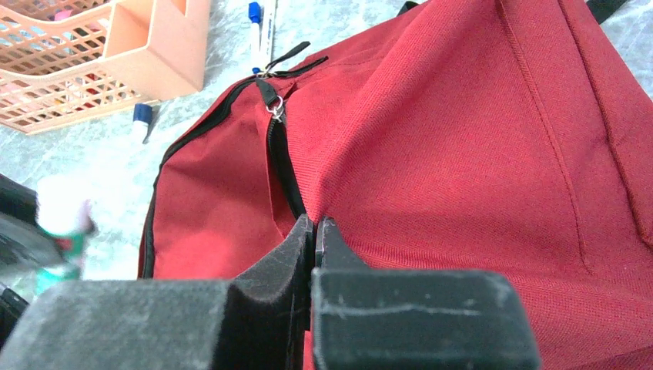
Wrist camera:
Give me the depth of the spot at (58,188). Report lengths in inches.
7 in.
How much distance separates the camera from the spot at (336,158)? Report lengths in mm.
Estimated at 151 mm.
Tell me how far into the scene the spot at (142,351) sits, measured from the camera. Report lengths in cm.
It's about 3 cm away.
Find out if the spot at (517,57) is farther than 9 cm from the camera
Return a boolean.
True
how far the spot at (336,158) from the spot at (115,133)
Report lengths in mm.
It comes to 431 mm.
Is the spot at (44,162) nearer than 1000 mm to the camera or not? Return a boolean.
True
